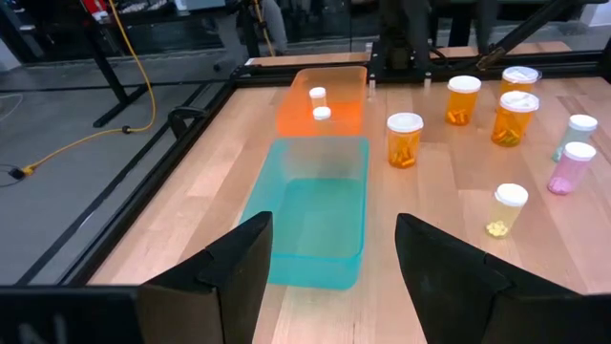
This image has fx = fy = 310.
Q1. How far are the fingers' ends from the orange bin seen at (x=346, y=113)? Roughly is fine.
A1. 380 mm

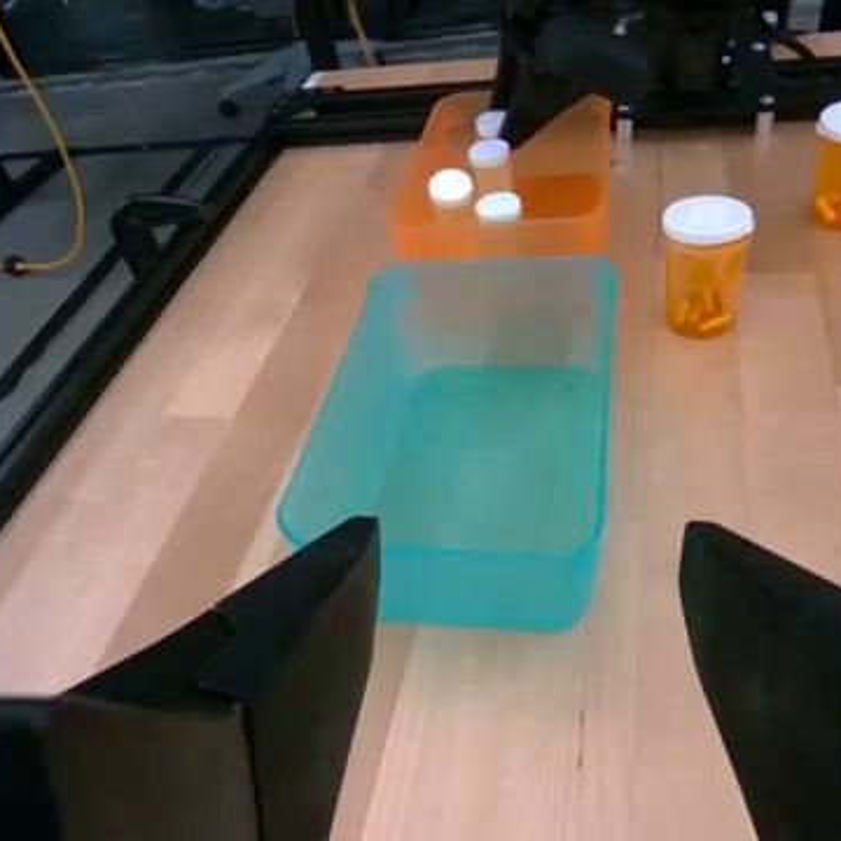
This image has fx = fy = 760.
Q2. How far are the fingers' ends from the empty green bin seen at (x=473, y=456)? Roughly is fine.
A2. 282 mm

